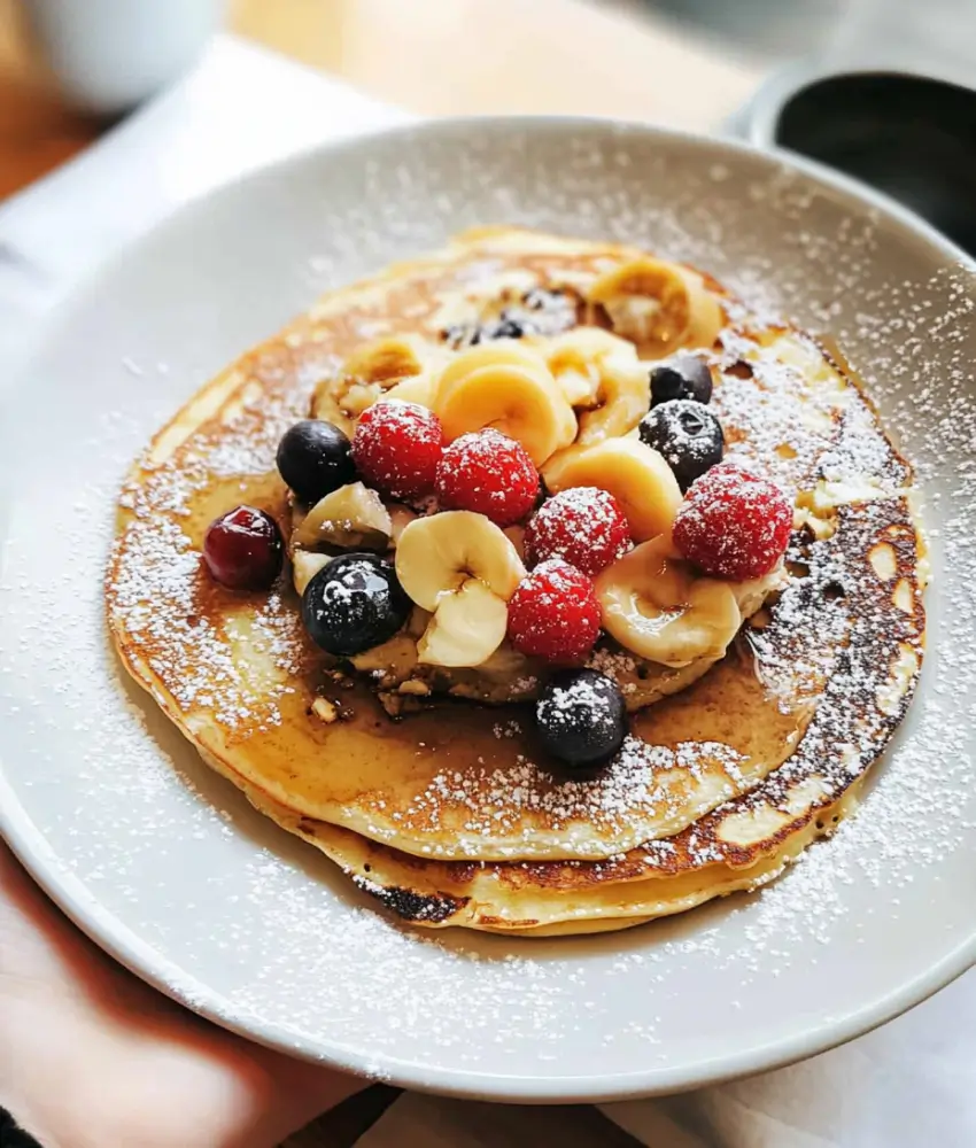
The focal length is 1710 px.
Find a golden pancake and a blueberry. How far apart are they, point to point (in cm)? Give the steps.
Golden pancake: at (490, 751), depth ≈ 31.5 cm
Blueberry: at (354, 604), depth ≈ 31.0 cm
Difference across the image ≈ 3.7 cm
Depth difference = 31.5 − 31.0 = 0.5 cm
Total distance = √(difference across the image² + depth difference²) = √(3.7² + 0.5²) = 3.7 cm
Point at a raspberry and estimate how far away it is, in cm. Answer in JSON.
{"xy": [734, 524], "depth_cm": 30.9}
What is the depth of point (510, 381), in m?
0.328
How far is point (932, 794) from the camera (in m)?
0.307
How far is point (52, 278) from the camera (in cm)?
42.6
